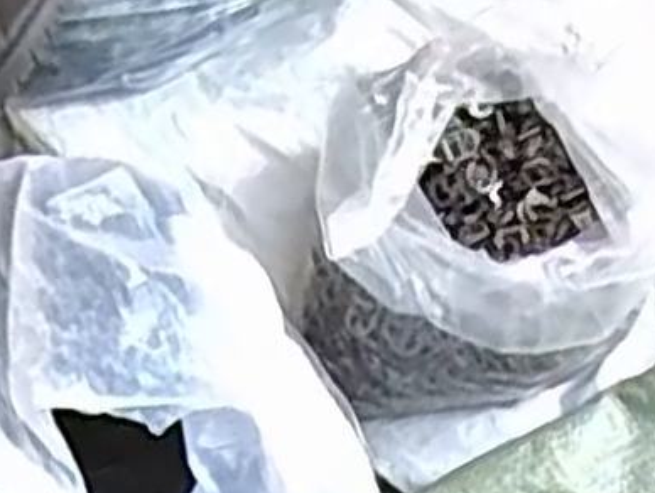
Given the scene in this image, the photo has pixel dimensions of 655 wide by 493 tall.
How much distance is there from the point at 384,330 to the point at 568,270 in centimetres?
12.1

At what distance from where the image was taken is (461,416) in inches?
27.90

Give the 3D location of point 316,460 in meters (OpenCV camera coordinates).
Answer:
(-0.005, 0.096, 0.581)

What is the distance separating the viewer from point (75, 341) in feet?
1.894

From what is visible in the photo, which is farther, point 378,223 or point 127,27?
point 127,27

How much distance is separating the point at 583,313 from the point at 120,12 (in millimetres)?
353

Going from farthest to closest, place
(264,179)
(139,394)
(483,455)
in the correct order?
(264,179) → (483,455) → (139,394)

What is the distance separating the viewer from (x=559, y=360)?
0.648 metres

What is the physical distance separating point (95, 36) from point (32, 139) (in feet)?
0.264

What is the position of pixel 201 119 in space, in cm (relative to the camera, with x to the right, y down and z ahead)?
(-7.9, -8.1, 82.4)

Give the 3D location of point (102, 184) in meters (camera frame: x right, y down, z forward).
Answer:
(-0.110, -0.030, 0.639)

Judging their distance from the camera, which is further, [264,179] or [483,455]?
[264,179]

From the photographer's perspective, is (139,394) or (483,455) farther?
(483,455)

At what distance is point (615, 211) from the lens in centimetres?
64.9

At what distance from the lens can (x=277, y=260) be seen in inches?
30.47

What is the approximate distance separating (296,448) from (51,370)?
0.113 meters

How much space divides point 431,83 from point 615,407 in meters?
0.202

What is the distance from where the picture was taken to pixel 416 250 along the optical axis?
61.4 cm

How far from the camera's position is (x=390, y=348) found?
0.682m

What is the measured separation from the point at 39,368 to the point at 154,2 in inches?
11.70

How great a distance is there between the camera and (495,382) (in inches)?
26.42

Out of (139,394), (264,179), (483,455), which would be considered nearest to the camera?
(139,394)

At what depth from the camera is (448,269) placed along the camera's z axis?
2.003 feet
